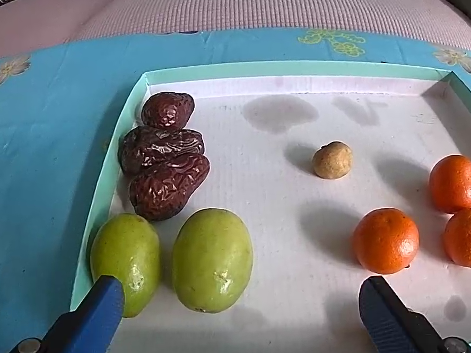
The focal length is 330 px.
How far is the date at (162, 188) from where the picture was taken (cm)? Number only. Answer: 17.4
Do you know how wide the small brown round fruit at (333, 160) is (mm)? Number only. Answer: 26
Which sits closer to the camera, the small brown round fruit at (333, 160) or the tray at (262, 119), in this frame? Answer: small brown round fruit
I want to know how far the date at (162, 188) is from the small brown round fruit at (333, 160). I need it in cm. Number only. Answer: 10.4
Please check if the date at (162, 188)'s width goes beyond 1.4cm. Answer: Yep.
